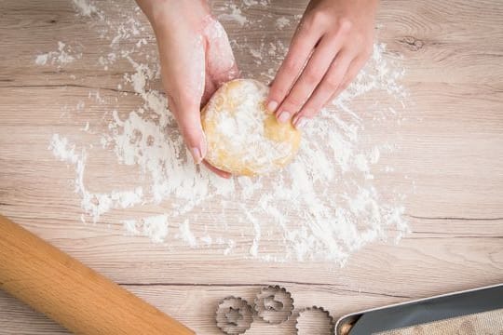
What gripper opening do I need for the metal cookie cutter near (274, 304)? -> That'd be about 37 millimeters.
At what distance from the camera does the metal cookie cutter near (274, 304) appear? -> Approximately 742 millimeters.
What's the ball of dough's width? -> Probably around 90 millimeters.
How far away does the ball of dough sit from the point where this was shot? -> 698 millimeters from the camera.
